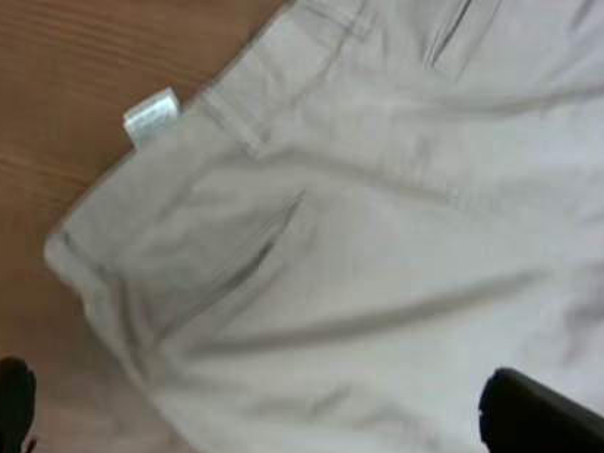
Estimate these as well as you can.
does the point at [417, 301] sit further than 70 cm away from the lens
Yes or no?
no
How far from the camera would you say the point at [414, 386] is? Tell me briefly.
Somewhere near 34.4 cm.
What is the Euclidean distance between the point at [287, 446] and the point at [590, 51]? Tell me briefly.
Best guess: 34.2 cm.
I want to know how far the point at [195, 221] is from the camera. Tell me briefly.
Around 31.5 cm.
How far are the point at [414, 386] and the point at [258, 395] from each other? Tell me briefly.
Around 11.0 cm.
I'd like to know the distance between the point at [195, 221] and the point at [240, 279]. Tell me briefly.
Estimated: 5.0 cm.
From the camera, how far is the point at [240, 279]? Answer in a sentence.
It's 32.2 cm away.
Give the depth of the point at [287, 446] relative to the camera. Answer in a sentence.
It's roughly 33.7 cm from the lens.
